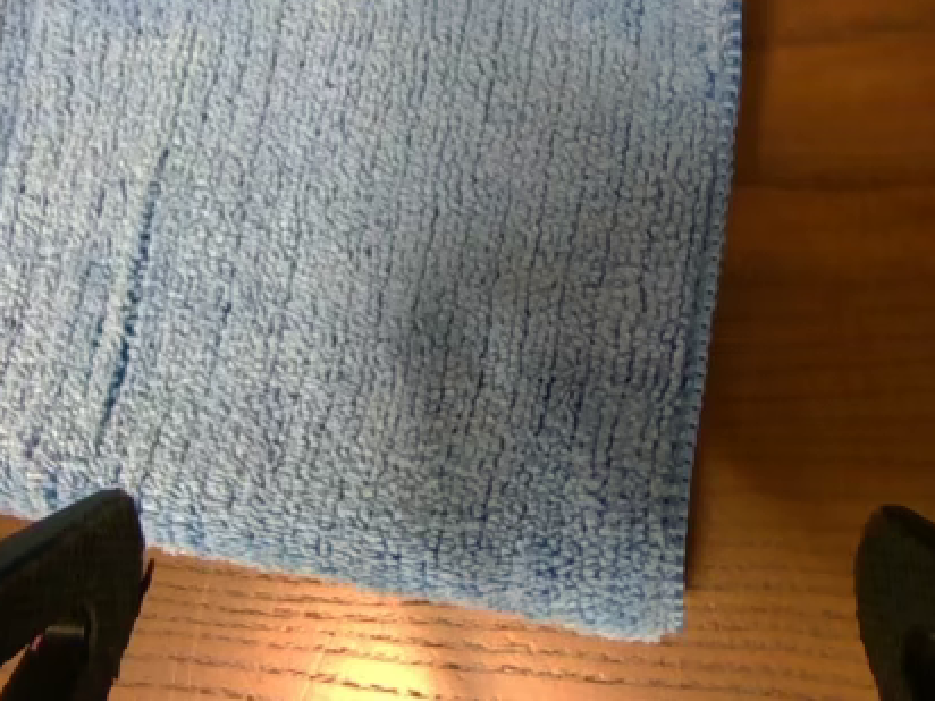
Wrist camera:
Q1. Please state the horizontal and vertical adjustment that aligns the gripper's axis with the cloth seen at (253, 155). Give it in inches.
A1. left 2.2 inches; up 1.1 inches

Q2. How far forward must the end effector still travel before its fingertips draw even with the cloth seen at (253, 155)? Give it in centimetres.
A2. 9.5 centimetres

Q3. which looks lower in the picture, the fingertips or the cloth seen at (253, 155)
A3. the fingertips

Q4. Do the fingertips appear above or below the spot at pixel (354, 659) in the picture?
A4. above

